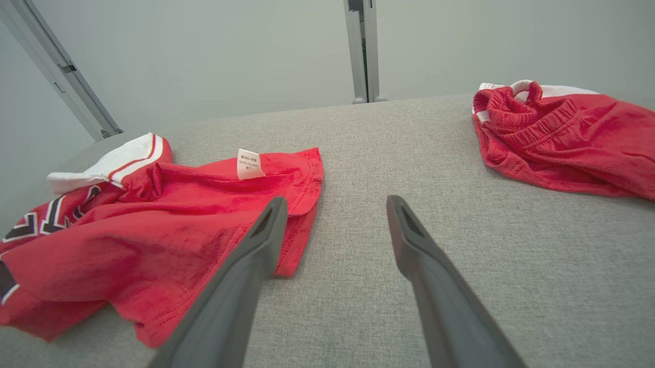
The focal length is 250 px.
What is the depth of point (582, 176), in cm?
20.0
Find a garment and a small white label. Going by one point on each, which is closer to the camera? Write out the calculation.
Garment: at (126, 244), depth ≈ 16.2 cm
Small white label: at (248, 162), depth ≈ 23.0 cm
Comparison: 16.2 < 23.0
Answer: garment
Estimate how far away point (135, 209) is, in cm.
20.9
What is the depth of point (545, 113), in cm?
23.0
